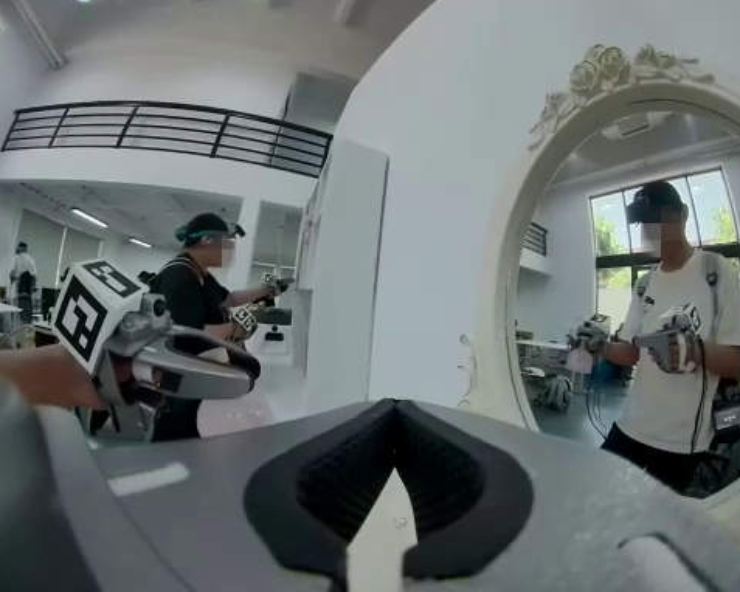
1. Which has the lower depth value, the point at (320, 402) or the point at (227, 202)?
The point at (320, 402)
2. How far does the point at (377, 132) lie from the point of view of this shot?
117.9 centimeters
3. Under 120 centimeters from the camera, the point at (217, 191)?
No
4. How far is the point at (554, 141) from me, looking through this camera?
26.2 centimeters
5. Which one is closer to the lens, the point at (312, 233) or the point at (356, 101), in this image?
The point at (312, 233)
6. Give me the direct distance from the point at (312, 233) to the point at (217, 191).
227.9 centimeters
